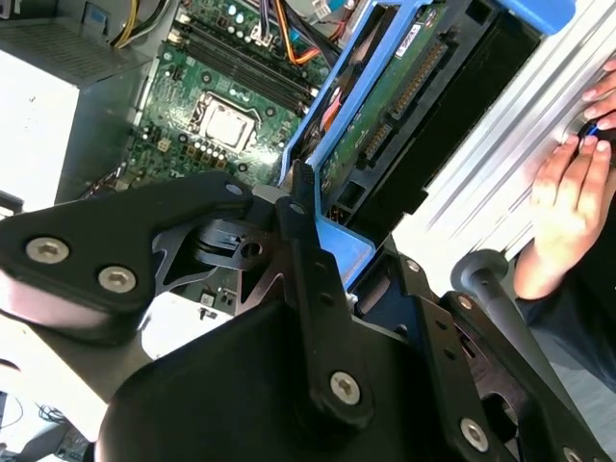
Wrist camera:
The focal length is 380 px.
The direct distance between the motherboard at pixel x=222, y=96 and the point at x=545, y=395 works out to 394mm.
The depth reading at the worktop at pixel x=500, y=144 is 456mm.
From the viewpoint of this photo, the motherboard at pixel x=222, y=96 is 408mm away.
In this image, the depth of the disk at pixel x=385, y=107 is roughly 120mm.
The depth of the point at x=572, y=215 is 434mm.
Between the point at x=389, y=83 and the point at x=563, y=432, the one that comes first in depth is the point at x=563, y=432.
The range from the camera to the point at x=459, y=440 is 65mm.
